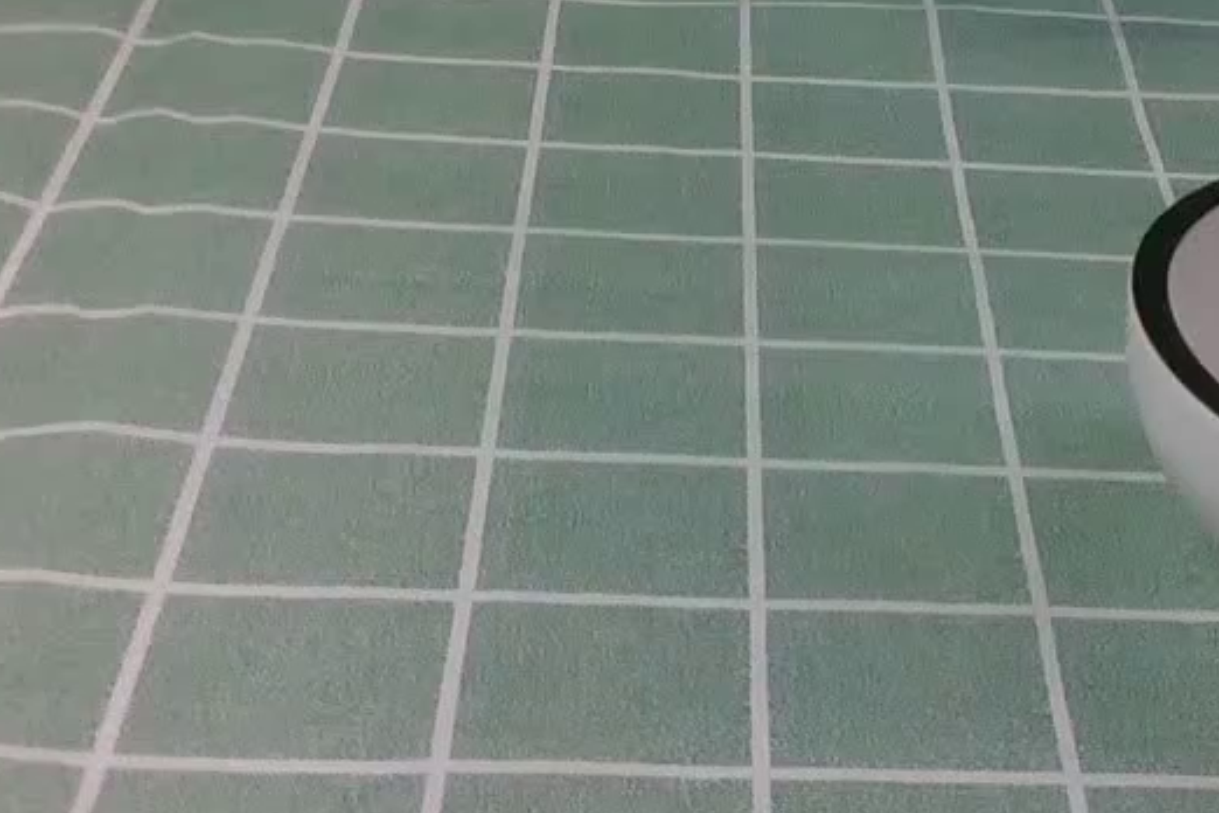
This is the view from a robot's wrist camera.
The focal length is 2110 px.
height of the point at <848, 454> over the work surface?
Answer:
Approximately 0.0 centimeters
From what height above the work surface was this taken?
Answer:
Approximately 22.7 centimeters
